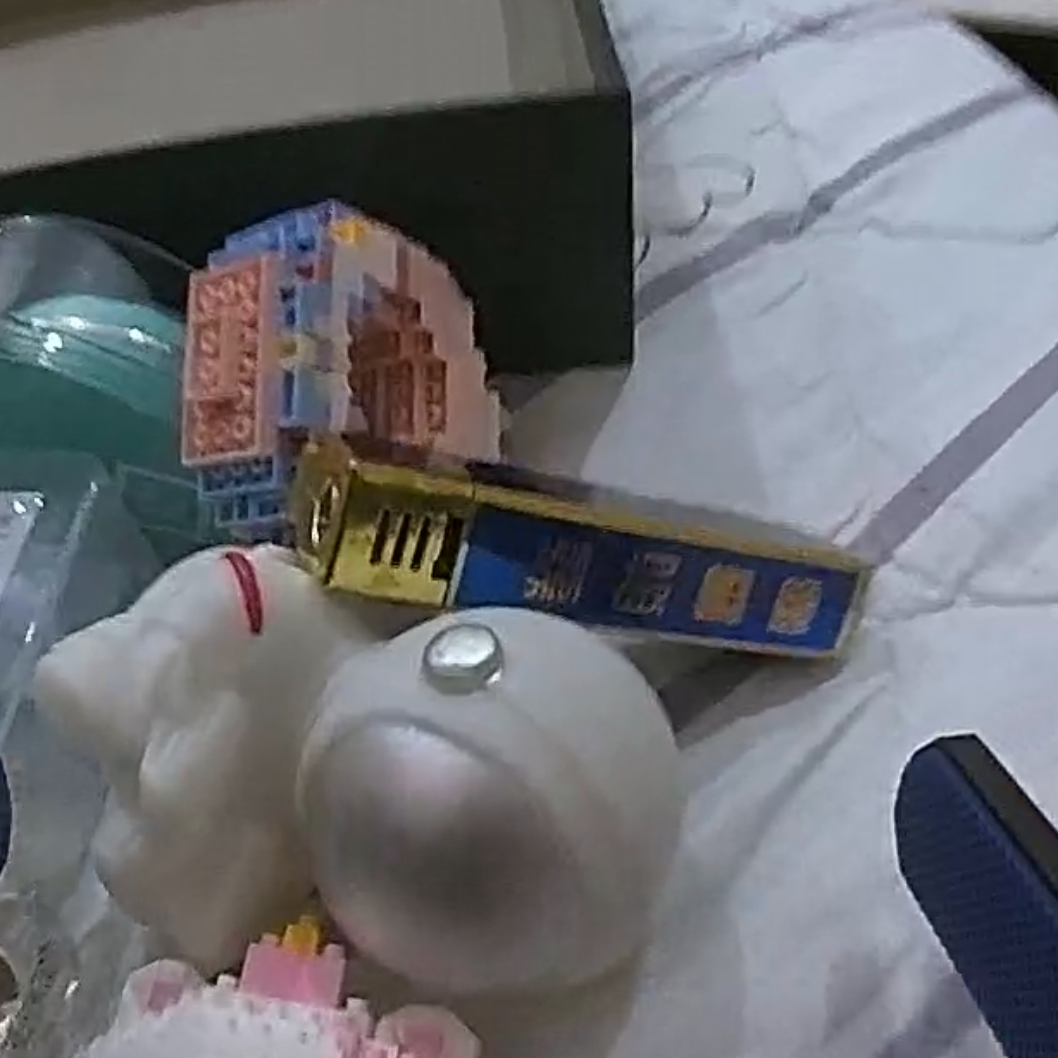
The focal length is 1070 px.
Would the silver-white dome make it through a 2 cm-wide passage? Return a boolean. False
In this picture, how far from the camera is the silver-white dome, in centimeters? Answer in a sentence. The estimated depth of the silver-white dome from the camera is 9.9 cm.
